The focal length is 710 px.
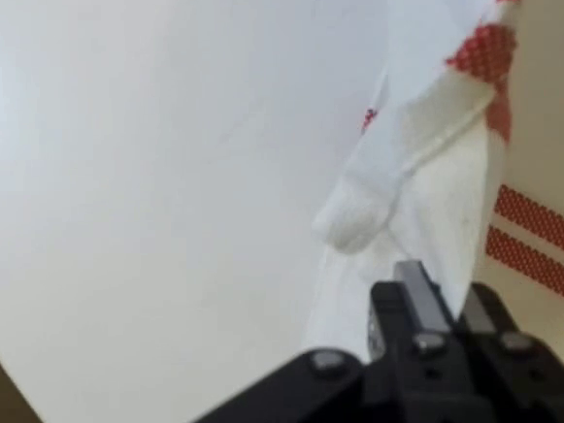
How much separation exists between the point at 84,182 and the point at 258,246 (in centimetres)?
7.5

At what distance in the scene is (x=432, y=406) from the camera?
10.2 cm

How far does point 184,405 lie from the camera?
0.302m

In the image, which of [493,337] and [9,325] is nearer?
[493,337]

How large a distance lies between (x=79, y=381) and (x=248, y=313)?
3.42 inches

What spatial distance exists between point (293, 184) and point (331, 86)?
0.039 m

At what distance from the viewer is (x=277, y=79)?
0.258 m

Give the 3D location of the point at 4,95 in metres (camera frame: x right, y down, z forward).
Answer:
(-0.110, -0.046, 0.286)

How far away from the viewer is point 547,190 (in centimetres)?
24.5

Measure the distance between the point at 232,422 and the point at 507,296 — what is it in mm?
177

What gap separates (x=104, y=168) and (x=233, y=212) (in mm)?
55

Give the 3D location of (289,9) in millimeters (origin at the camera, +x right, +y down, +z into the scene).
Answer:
(3, -71, 251)

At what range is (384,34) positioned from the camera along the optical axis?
0.803ft

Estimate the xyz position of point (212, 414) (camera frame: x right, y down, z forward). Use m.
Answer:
(-0.010, 0.031, 0.107)

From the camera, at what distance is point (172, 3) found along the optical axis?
0.855ft

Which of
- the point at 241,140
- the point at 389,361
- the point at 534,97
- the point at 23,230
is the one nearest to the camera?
the point at 389,361

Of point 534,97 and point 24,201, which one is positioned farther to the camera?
point 24,201

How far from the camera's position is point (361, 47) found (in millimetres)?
248

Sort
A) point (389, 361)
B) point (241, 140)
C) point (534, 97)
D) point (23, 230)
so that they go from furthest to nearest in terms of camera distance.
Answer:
point (23, 230) → point (241, 140) → point (534, 97) → point (389, 361)

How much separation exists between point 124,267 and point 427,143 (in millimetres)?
179

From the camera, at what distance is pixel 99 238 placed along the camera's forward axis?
0.958 feet

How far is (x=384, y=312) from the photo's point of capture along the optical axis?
15.2 centimetres

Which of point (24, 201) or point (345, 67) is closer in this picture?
point (345, 67)
